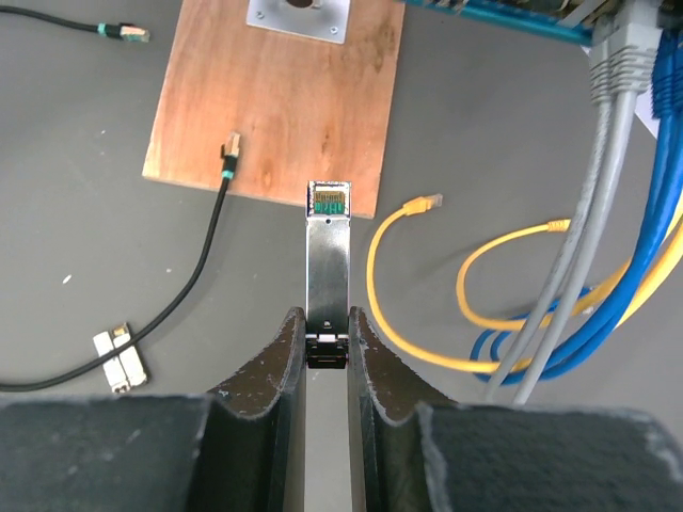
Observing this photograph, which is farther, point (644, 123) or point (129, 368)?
point (644, 123)

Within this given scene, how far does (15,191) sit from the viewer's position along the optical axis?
380mm

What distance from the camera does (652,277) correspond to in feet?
0.584

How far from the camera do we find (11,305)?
0.369m

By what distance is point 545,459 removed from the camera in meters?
0.032

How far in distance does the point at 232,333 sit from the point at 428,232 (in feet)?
0.706

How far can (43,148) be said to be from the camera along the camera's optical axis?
0.387m

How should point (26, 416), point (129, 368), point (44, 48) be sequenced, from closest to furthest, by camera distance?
point (26, 416), point (129, 368), point (44, 48)

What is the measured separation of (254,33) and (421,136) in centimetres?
19.6

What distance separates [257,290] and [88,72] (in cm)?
26.8

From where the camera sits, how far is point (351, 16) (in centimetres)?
42.9

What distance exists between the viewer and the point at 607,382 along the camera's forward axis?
0.428m

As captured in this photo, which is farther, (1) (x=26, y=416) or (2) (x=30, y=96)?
(2) (x=30, y=96)

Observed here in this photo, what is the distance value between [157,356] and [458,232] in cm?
31.3

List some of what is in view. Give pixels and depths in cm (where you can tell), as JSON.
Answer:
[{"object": "brown board", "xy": [278, 96], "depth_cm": 41.0}, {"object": "narrow silver bar", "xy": [328, 256], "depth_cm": 12.3}, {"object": "yellow cable", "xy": [371, 269]}]

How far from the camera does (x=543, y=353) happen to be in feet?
0.620

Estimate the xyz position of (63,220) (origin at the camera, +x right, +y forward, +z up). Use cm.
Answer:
(-25.7, 38.2, 3.6)

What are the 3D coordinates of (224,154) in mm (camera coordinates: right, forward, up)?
(-108, 388, 98)
